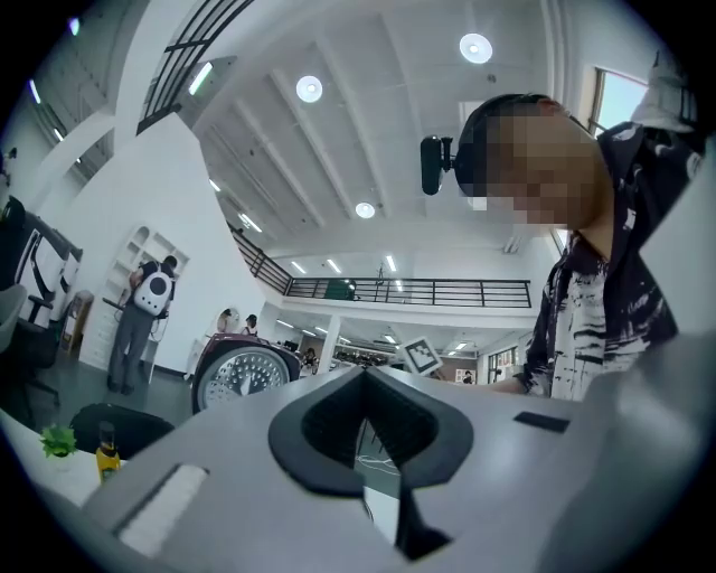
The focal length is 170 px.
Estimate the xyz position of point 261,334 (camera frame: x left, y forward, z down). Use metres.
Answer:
(4.139, 6.319, 2.050)

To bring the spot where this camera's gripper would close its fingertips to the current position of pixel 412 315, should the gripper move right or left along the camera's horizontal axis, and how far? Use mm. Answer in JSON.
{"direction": "right", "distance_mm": 1335}

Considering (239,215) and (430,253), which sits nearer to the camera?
(430,253)

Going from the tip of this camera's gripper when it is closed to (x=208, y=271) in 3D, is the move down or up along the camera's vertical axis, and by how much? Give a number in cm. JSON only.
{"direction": "up", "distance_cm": 29.9}

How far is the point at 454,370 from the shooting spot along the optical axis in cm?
700.5

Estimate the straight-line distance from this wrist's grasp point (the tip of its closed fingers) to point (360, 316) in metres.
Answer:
4.701

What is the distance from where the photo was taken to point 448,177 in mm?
4210

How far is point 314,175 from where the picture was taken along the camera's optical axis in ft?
17.590

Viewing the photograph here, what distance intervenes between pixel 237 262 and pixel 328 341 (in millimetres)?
3175

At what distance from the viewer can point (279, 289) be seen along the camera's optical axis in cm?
609.1

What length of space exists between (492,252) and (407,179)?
3544 millimetres

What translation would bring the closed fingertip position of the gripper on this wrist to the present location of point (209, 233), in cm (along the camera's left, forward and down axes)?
(275.3, 229.7, -99.7)

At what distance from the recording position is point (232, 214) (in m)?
6.613

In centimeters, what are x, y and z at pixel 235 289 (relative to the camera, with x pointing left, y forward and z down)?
(255.2, 299.5, 8.8)

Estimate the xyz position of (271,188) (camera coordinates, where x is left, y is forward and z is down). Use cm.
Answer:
(359.1, 580.9, -389.0)

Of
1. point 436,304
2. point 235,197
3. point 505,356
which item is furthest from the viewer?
point 235,197

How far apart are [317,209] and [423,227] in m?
4.447

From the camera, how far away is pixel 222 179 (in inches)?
208.77

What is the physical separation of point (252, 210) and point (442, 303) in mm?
8859

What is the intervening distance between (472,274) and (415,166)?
3.643 metres

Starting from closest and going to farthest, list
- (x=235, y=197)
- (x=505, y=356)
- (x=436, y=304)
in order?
(x=436, y=304), (x=505, y=356), (x=235, y=197)

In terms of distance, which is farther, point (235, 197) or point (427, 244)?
point (235, 197)

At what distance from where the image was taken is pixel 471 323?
366.7 cm

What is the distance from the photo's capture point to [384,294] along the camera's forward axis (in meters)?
5.374

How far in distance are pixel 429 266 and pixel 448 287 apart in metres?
0.906

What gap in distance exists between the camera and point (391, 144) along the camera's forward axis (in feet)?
12.845

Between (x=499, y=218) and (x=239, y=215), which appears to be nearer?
(x=499, y=218)
